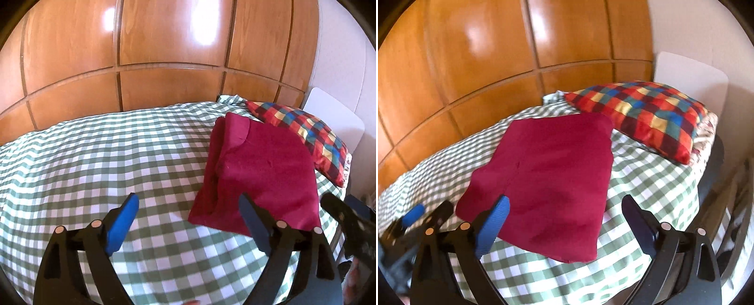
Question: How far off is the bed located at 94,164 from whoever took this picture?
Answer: ~226 mm

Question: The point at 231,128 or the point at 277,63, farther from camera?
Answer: The point at 277,63

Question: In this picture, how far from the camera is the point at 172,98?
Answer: ~493 mm

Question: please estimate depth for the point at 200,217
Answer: ~159 mm

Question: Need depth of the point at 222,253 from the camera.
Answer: ~142 mm

